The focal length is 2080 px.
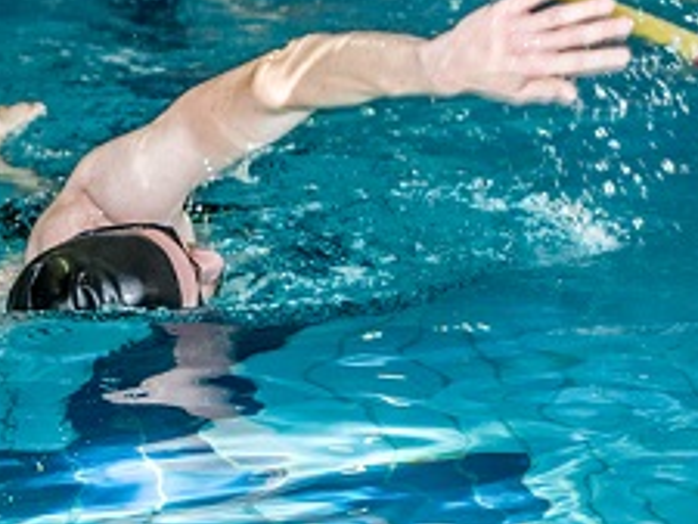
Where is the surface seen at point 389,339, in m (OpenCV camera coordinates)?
(0.07, 0.14, 3.73)

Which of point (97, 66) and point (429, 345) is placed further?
point (97, 66)

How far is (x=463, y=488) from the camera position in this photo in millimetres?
2948

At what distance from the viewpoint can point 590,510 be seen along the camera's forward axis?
2877 mm

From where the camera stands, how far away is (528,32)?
102 inches

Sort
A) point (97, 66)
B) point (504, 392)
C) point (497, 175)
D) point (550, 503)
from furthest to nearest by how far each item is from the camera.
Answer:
1. point (97, 66)
2. point (497, 175)
3. point (504, 392)
4. point (550, 503)

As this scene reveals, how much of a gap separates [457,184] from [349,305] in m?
1.53

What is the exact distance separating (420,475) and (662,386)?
0.64 meters

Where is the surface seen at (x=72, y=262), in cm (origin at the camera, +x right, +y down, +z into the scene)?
(-47, 0, 356)

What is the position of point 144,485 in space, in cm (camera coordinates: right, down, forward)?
(-29, 32, 293)

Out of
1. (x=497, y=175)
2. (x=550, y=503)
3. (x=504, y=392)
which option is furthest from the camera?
(x=497, y=175)

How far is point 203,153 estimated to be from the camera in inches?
143

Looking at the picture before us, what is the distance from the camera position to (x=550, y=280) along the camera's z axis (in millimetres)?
4275

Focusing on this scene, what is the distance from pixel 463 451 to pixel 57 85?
4.61 metres

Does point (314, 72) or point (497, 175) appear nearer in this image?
point (314, 72)

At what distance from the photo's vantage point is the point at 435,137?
6.23 m

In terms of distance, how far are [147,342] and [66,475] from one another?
604 millimetres

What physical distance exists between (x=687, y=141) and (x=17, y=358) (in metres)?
3.09

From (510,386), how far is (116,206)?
0.88 metres

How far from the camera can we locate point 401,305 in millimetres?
4026

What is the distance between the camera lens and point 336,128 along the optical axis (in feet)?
21.0

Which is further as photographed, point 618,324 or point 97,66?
point 97,66

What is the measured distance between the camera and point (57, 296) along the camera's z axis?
11.6 ft
